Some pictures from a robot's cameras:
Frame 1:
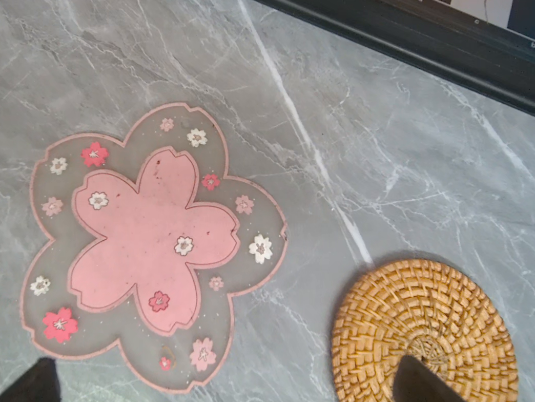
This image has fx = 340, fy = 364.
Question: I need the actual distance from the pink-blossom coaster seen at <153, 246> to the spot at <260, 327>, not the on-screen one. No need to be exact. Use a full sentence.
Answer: Taking depth into account, the pink-blossom coaster seen at <153, 246> and the spot at <260, 327> are 3 inches apart.

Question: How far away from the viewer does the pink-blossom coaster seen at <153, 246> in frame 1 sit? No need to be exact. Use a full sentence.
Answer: The pink-blossom coaster seen at <153, 246> in frame 1 appears at a camera distance of 8 inches.

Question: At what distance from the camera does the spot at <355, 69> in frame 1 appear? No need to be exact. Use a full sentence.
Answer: The picture puts the spot at <355, 69> in frame 1 at a depth of 9 inches.

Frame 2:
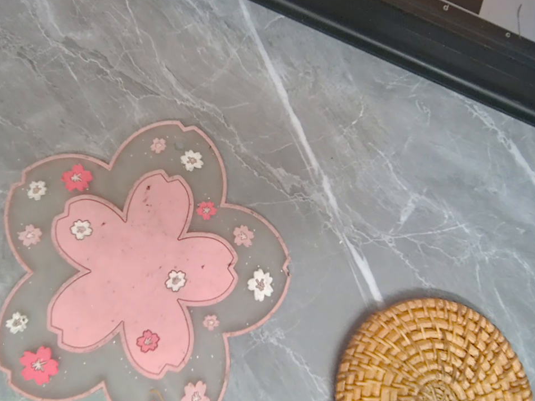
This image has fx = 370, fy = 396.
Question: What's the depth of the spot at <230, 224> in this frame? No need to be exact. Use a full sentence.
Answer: Relative to the camera, the spot at <230, 224> sits at a depth of 8 inches.

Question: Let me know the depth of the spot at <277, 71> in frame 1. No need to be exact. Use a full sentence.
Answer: The picture puts the spot at <277, 71> in frame 1 at a depth of 9 inches.

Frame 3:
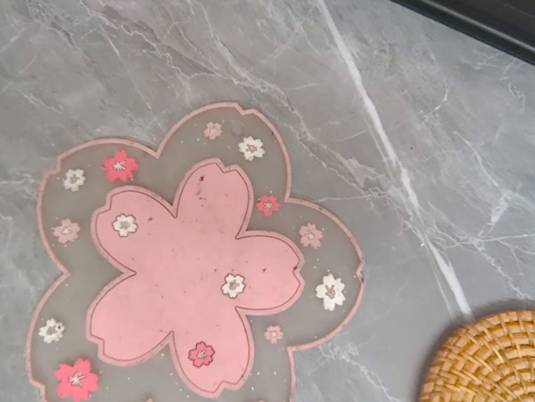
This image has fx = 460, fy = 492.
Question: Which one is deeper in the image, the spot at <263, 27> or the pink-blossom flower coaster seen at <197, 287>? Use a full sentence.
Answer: Comparing the pink-blossom flower coaster seen at <197, 287> with the spot at <263, 27>, the object at greater depth is the spot at <263, 27>.

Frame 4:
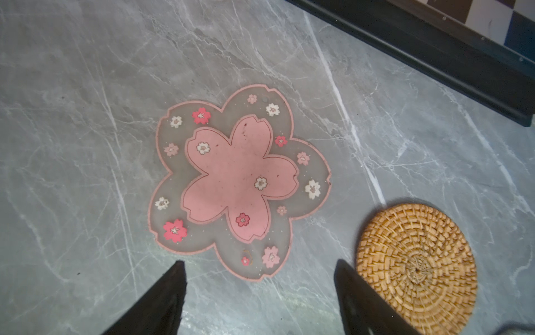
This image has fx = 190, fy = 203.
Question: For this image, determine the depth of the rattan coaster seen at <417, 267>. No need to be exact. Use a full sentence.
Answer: The rattan coaster seen at <417, 267> is at a depth of 6 inches.

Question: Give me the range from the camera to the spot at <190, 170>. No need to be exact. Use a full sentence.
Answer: From the viewpoint of this photo, the spot at <190, 170> is 6 inches away.

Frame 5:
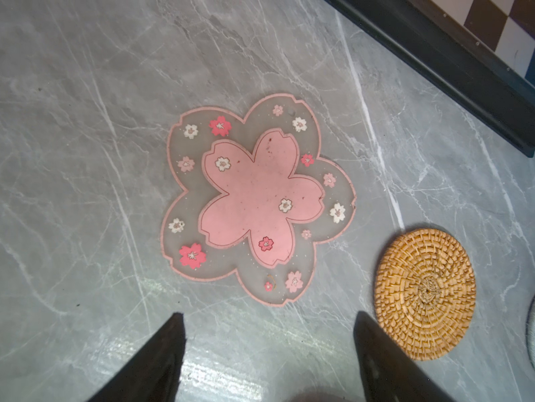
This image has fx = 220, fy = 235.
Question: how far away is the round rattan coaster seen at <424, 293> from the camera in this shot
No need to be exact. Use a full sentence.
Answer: In this image, the depth of the round rattan coaster seen at <424, 293> is roughly 8 inches.

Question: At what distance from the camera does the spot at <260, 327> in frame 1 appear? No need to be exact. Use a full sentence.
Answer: Relative to the camera, the spot at <260, 327> in frame 1 sits at a depth of 8 inches.

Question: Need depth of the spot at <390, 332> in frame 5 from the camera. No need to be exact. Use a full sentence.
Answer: The z-distance from the camera to the spot at <390, 332> in frame 5 is 7 inches.

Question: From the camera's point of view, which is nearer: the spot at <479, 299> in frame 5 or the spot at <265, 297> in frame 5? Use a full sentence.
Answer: Out of the spot at <479, 299> in frame 5 and the spot at <265, 297> in frame 5, closest to the camera is the spot at <265, 297> in frame 5.

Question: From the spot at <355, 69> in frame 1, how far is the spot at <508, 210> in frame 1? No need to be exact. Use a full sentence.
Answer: The spot at <355, 69> in frame 1 and the spot at <508, 210> in frame 1 are 5 inches apart.

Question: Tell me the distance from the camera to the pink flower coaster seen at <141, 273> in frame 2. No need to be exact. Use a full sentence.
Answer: The pink flower coaster seen at <141, 273> in frame 2 has a depth from the camera of 8 inches.

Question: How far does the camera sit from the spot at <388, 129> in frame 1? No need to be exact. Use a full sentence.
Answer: The scene depth at the spot at <388, 129> in frame 1 is 9 inches.

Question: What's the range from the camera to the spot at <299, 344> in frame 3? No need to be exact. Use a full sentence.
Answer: From where the picture was taken, the spot at <299, 344> in frame 3 is about 8 inches away.

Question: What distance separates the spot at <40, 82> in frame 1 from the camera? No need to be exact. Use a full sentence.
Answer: The distance between the camera and the spot at <40, 82> in frame 1 comes out to 8 inches.

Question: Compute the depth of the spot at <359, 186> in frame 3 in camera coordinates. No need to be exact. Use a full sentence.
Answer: Measured from the camera, the spot at <359, 186> in frame 3 is 9 inches away.

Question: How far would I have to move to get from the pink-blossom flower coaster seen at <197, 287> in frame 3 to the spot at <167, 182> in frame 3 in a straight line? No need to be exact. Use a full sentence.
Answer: Measured point to point, the pink-blossom flower coaster seen at <197, 287> in frame 3 and the spot at <167, 182> in frame 3 are 2 inches apart.

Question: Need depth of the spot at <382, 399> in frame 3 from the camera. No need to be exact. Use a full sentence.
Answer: The spot at <382, 399> in frame 3 lies at roughly 8 inches from the camera.

